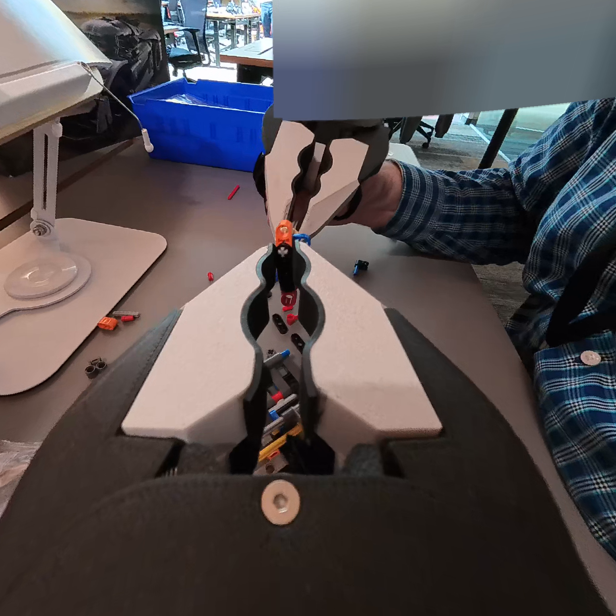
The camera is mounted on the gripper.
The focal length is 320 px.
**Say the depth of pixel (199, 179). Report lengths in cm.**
50.4

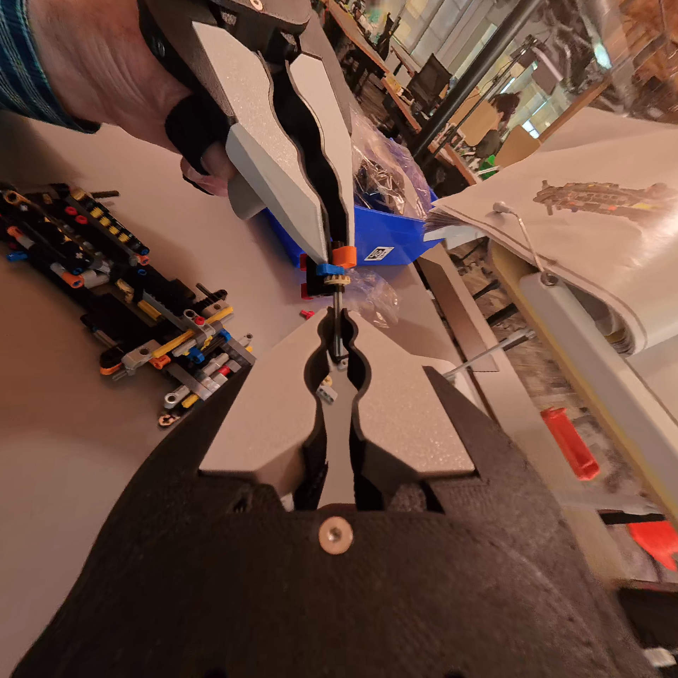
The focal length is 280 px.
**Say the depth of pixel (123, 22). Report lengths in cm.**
13.5

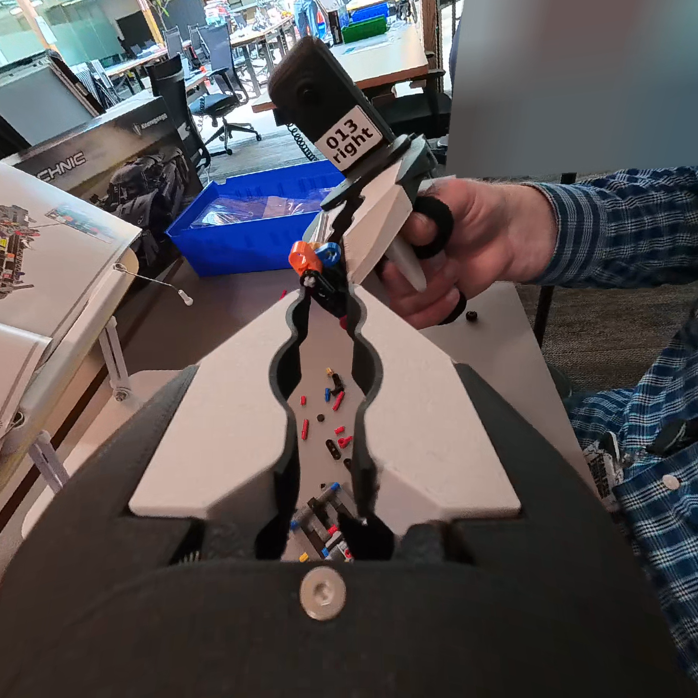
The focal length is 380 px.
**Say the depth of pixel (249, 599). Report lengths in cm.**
5.0

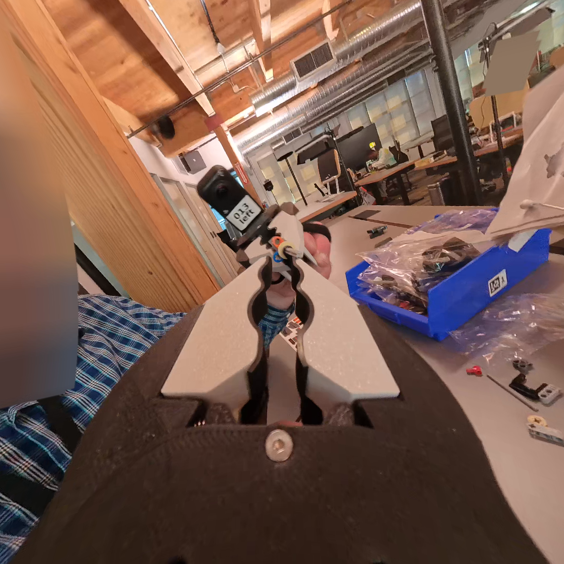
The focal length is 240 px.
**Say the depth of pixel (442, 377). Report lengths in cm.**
32.2

